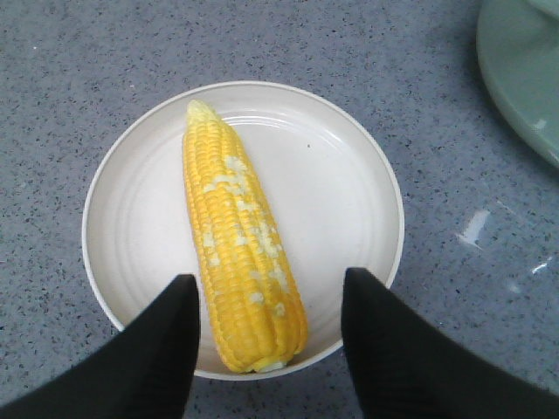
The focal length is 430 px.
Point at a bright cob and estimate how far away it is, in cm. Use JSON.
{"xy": [255, 305], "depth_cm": 20.4}
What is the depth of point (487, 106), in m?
0.322
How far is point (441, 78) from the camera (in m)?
0.335
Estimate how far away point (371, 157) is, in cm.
27.7
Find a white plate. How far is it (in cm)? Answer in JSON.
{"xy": [327, 176], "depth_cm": 28.7}
